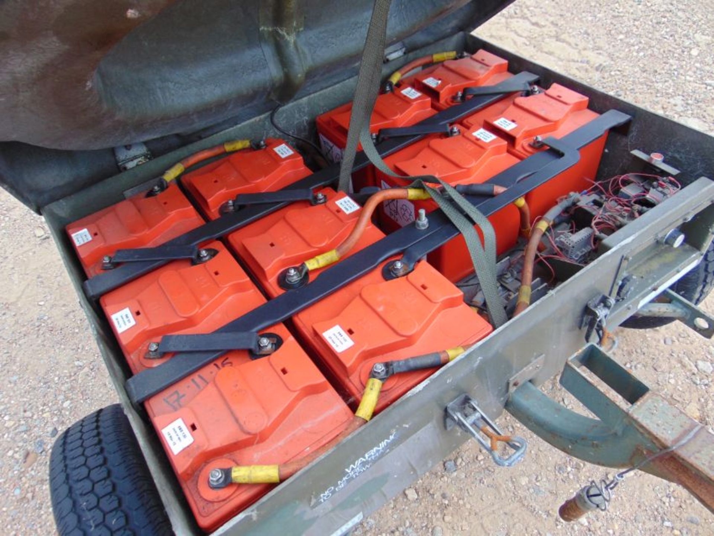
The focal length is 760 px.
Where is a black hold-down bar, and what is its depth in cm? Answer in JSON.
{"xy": [383, 253], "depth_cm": 137.3}
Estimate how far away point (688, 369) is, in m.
1.753
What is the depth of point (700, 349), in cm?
178.7
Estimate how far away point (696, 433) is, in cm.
100.8
